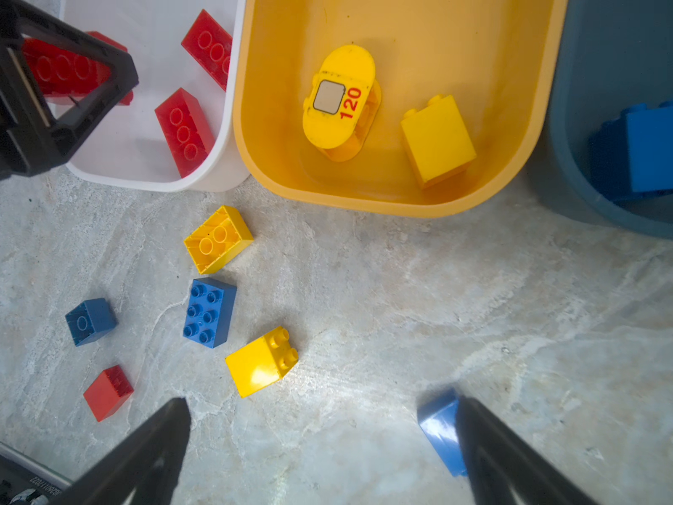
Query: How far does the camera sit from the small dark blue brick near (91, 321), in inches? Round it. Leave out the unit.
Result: 10
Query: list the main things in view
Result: toy bricks, plastic bins, gripper fingers, marbled surface
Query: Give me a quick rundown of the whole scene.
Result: Red, blue and yellow toy bricks are scattered on a grey-beige marbled surface. Along the top are a white, a yellow and a blue container, each with bricks of mostly matching colour inside. Dark gripper parts show at the left and bottom edges.
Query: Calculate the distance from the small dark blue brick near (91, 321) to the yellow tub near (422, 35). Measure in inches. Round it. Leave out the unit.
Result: 14
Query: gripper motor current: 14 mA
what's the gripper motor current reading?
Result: The gripper motor current is 14 mA.
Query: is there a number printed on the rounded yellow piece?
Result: yes, it reads 120
